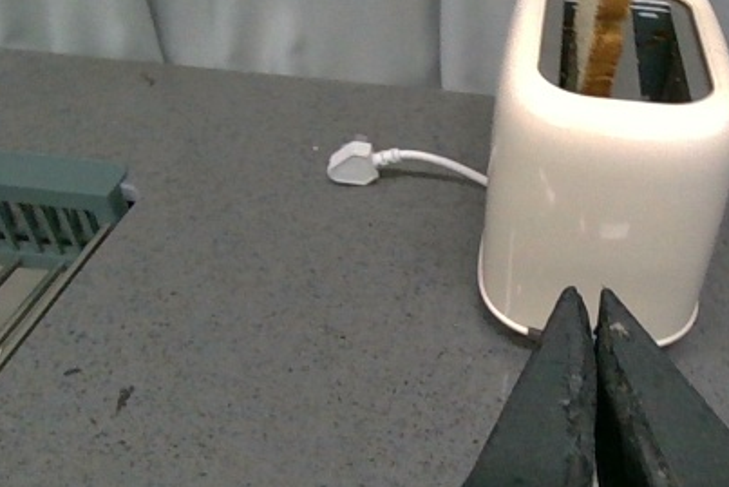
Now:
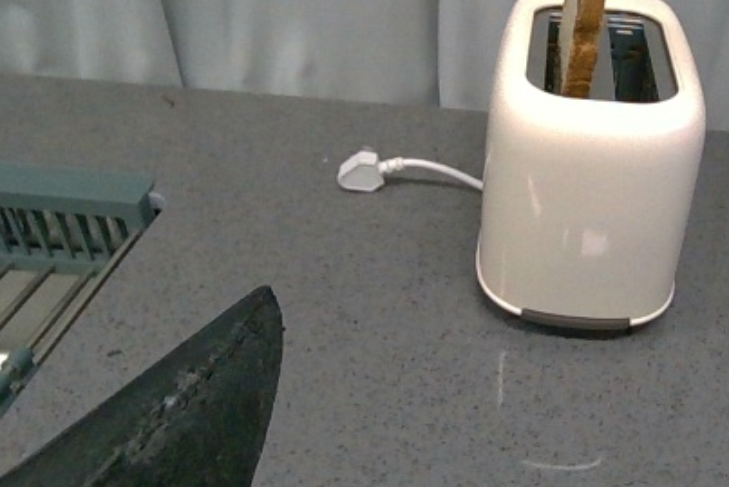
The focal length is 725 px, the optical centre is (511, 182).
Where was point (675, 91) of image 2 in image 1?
[709, 89]
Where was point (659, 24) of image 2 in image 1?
[688, 8]
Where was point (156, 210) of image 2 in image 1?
[129, 203]
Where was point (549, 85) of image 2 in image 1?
[563, 76]
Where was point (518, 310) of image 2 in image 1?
[524, 329]
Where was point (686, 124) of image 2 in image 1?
[721, 128]
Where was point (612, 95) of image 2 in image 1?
[637, 91]
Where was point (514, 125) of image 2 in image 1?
[524, 125]
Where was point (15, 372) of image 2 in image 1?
out of view
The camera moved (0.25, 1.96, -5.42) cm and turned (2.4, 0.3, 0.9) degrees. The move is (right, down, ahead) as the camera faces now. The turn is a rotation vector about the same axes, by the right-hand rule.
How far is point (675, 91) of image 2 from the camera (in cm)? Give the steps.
Same point in image 1: (709, 89)
Lens distortion: small
With the camera's turn undone = (709, 89) rotated by (-2.4, -0.3, -0.9) degrees = (703, 117)
Shift in x = 703 − 675 = 28 px
Pixels from centre = 703 − 511 = 192 px
Depth = (focal length × move right − pixels from centre × move ahead) ÷ shift = (725 × 0.25 − 192 × (-5.42)) ÷ 28 = (181.25 − (-1040.64)) ÷ 28 = 1221.89 ÷ 28 = 43.6 cm
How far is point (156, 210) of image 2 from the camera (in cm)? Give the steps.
Same point in image 1: (129, 203)
Lens distortion: small
With the camera's turn undone = (129, 203) rotated by (-2.4, -0.3, -0.9) degrees = (124, 240)
Shift in x = 124 − 156 = -32 px
Pixels from centre = 124 − 511 = -387 px
Depth = (focal length × move right − pixels from centre × move ahead) ÷ shift = (725 × 0.25 − (-387) × (-5.42)) ÷ (-32) = (181.25 − 2097.54) ÷ (-32) = -1916.29 ÷ (-32) = 59.9 cm
